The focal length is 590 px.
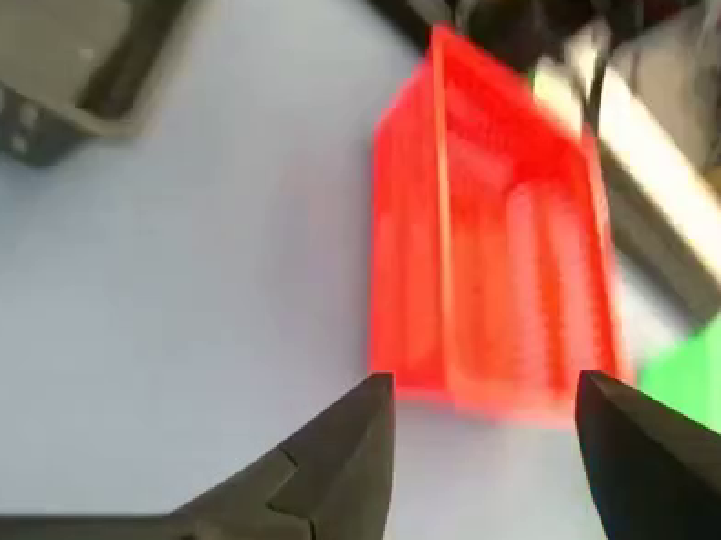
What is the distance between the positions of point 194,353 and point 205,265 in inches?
1.22

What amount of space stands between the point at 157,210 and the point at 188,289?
28 millimetres

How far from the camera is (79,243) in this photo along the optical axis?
185 millimetres

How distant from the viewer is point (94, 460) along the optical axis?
16.6 cm

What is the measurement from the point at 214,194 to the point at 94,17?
2.74 inches

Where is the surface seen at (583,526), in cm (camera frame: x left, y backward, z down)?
(-11.1, -27.9, 12.8)

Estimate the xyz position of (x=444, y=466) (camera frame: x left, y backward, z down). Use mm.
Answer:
(-35, -238, 81)

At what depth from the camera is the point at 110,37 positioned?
0.699 feet

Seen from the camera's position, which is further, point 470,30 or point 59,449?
point 470,30

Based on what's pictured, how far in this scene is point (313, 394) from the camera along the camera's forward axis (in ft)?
0.70

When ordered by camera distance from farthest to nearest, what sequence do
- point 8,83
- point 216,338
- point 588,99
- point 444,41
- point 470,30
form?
1. point 588,99
2. point 470,30
3. point 444,41
4. point 216,338
5. point 8,83

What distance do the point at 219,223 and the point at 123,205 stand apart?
0.105 ft

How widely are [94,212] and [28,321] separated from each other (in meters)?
0.04

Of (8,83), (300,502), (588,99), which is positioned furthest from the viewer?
(588,99)

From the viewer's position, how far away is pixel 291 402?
0.21m

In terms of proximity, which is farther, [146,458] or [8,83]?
[146,458]

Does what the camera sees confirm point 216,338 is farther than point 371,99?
No

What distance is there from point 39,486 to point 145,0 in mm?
166

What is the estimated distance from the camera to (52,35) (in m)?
0.20

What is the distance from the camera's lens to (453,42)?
0.25 m

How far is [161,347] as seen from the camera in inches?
7.40

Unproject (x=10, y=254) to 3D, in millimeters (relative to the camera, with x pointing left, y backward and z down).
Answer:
(95, -172, -4)

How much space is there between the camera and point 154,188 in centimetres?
20.5
